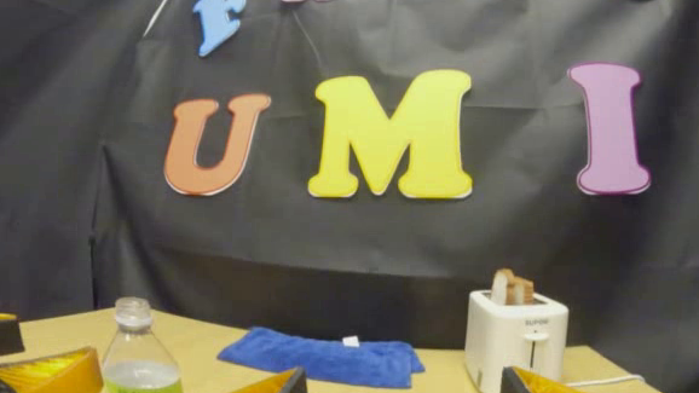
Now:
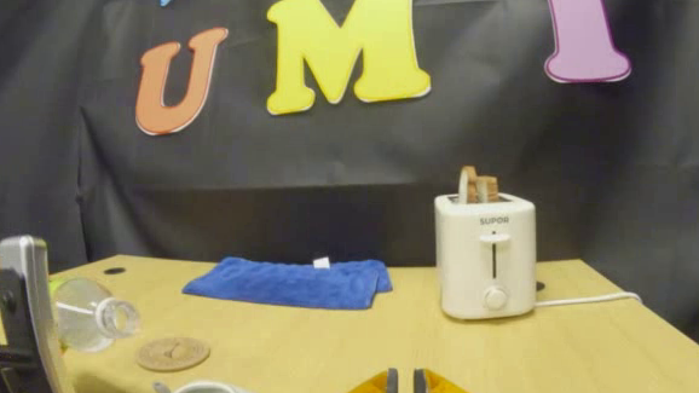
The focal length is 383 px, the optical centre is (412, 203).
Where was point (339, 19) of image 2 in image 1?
[388, 110]
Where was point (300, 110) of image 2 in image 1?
[342, 196]
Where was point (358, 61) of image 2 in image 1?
[405, 156]
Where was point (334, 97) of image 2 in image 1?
[377, 188]
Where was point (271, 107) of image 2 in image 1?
[312, 188]
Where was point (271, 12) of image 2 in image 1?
[319, 90]
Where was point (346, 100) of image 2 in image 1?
[389, 193]
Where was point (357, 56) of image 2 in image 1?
[404, 151]
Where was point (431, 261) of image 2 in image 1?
[458, 346]
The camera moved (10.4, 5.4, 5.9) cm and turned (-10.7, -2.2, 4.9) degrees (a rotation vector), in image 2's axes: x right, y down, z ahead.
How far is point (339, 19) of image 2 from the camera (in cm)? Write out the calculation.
Same point in image 1: (388, 110)
Lens distortion: too large to triangulate
Depth ≈ 72.2 cm
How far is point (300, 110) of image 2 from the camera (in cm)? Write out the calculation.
Same point in image 1: (342, 196)
Lens distortion: too large to triangulate
Depth ≈ 75.1 cm
